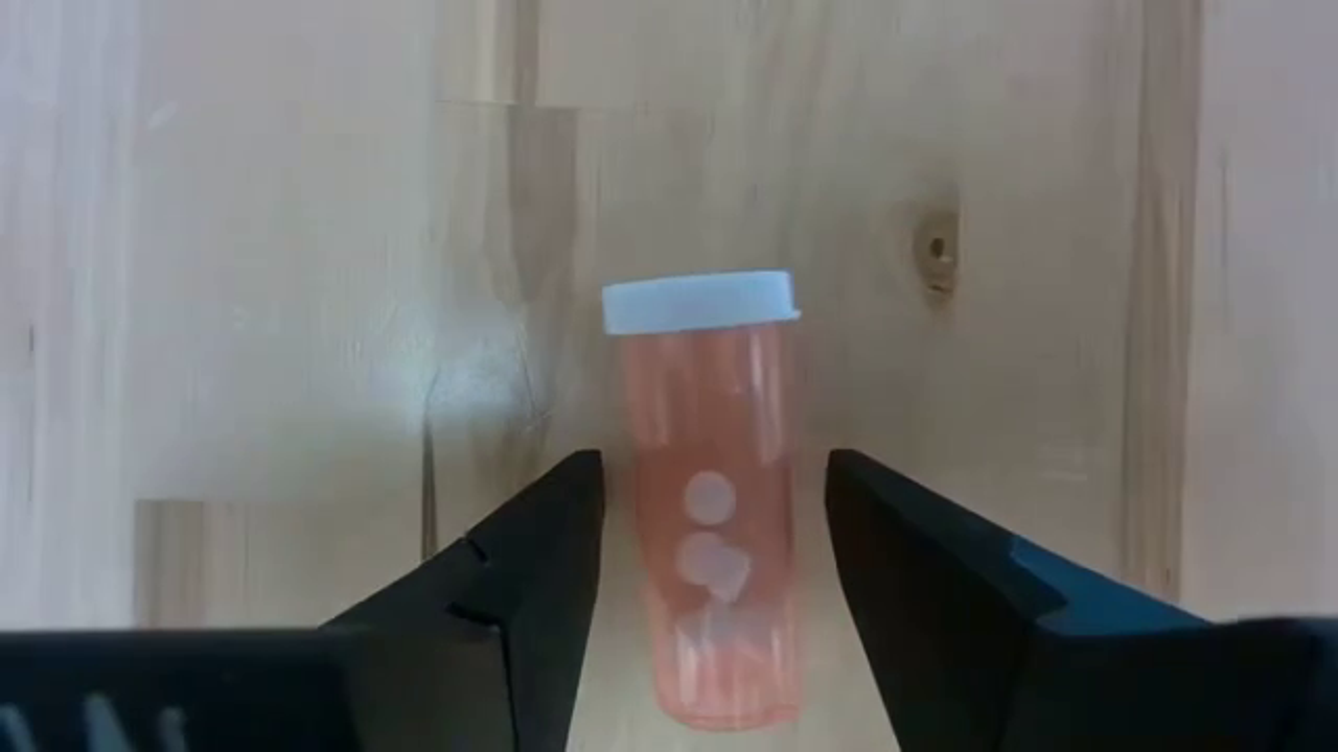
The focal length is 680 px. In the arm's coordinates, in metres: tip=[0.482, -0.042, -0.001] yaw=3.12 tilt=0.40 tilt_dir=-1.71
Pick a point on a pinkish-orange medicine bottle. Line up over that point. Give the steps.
Pinkish-orange medicine bottle: at (699, 326)
Spot straight below the gripper: (730, 485)
Error right in the image ≈ -0.007 m
Error up in the image ≈ 0.025 m
Image right, in the arm's axes = (cos(yaw), sin(yaw)) = (cos(3.12), sin(3.12)) = (-1.000, 0.022)
Image up, in the arm's axes = (-sin(yaw), cos(yaw)) = (-0.022, -1.000)
Move = error right × image right + error up × image up = -0.007 × (-1.000, 0.022) + 0.025 × (-0.022, -1.000) = (0.006, -0.025) m
Goal = tip + move = (0.482, -0.042) + (0.006, -0.025) = (0.488, -0.067) m
Length of the move = √(0.006² + (-0.025)²) = 0.026 m
Lined up before moving (within 0.02 m)? 0.026 ≥ 0.02, so no
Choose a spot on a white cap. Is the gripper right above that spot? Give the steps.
White cap: at (732, 299)
Spot straight below the gripper: (730, 485)
Error right in the image ≈ -0.002 m
Error up in the image ≈ 0.029 m
Image right, in the arm's axes = (cos(yaw), sin(yaw)) = (cos(3.12), sin(3.12)) = (-1.000, 0.022)
Image up, in the arm's axes = (-sin(yaw), cos(yaw)) = (-0.022, -1.000)
Move = error right × image right + error up × image up = -0.002 × (-1.000, 0.022) + 0.029 × (-0.022, -1.000) = (0.001, -0.029) m
Goal = tip + move = (0.482, -0.042) + (0.001, -0.029) = (0.483, -0.071) m
Length of the move = √(0.001² + (-0.029)²) = 0.029 m
Lined up (within 0.02 m)? 0.029 ≥ 0.02, so no
